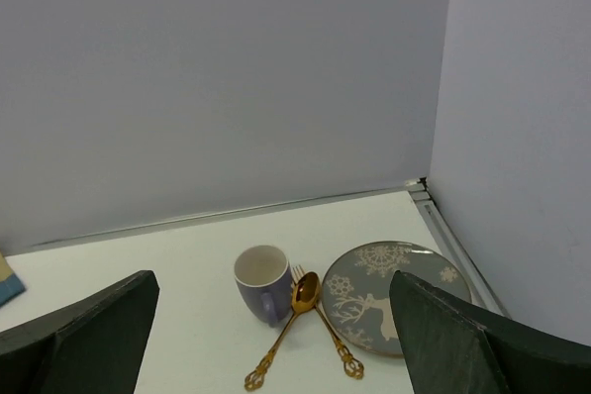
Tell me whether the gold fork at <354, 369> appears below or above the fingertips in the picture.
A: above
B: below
B
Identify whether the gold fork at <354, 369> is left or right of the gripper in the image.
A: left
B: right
B
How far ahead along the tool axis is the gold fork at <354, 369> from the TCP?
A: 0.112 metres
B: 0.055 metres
A
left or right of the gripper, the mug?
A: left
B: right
A
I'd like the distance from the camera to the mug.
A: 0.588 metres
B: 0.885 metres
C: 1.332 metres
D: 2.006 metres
A
